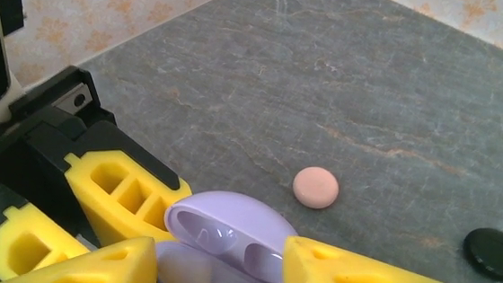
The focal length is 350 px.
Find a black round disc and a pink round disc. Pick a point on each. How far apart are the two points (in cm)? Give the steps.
Black round disc: pixel (487, 251), depth ≈ 32.7 cm
Pink round disc: pixel (316, 187), depth ≈ 38.8 cm
Gap across the image ≈ 15.2 cm
Depth gap = 38.8 - 32.7 = 6.1 cm
Total distance = sqrt(gap across the image^2 + depth gap^2) = sqrt(15.2^2 + 6.1^2) = 16.4 cm
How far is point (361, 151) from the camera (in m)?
0.436
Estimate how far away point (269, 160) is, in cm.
44.2
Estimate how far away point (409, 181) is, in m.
0.402
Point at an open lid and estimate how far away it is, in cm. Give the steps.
Location: (229, 221)
Edges: (220, 256), (249, 196)
Span in the image = sqrt((249 - 220)^2 + (256 - 196)^2) = 67 px
Actual span ≈ 2.0 cm
Distance = focal length * actual span / span in the image = 350 * 2.0 / 67 = 10.4 cm
